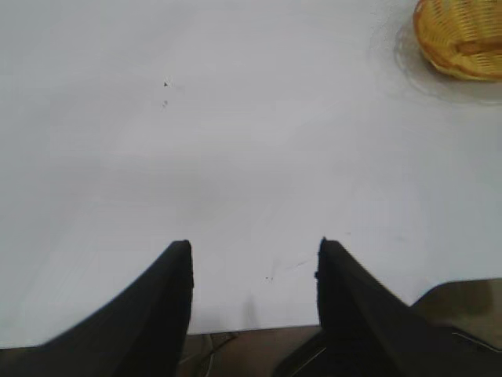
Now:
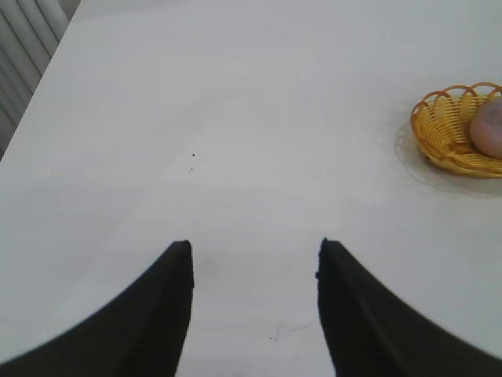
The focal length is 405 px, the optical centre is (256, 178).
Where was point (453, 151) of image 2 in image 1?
[460, 53]
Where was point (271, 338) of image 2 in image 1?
[267, 278]
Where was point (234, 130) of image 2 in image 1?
[209, 48]
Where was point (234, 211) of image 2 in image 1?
[219, 146]
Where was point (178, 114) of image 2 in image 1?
[143, 32]
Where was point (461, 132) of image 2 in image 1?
[471, 27]
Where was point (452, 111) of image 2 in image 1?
[462, 1]
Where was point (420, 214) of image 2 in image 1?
[421, 131]
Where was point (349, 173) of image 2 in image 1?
[343, 90]
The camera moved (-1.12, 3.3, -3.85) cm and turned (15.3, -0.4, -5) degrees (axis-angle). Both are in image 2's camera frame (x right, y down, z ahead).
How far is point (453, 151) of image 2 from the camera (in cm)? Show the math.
Same point in image 1: (460, 53)
Lens distortion: small
Corrected for the turn = (460, 53) rotated by (-15.3, 0.4, 5) degrees = (461, 182)
Parallax in y = 182 - 151 = 31 px
Pixels from centre = 182 - 178 = 4 px
Depth = (focal length * move down - pixels from centre * move ahead) / parallax = (405 * 3.3 - 4 * (-3.85)) / 31 = (1336.5 - (-15.4)) / 31 = 1351.9 / 31 = 43.6 cm
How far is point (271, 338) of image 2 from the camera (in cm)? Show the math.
Same point in image 1: (267, 278)
Lens distortion: small
Corrected for the turn = (267, 278) rotated by (-15.3, 0.4, 5) degrees = (256, 405)
Parallax in y = 405 - 338 = 67 px
Pixels from centre = 405 - 178 = 227 px
Depth = (focal length * move down - pixels from centre * move ahead) / parallax = (405 * 3.3 - 227 * (-3.85)) / 67 = (1336.5 - (-873.95)) / 67 = 2210.45 / 67 = 33.0 cm
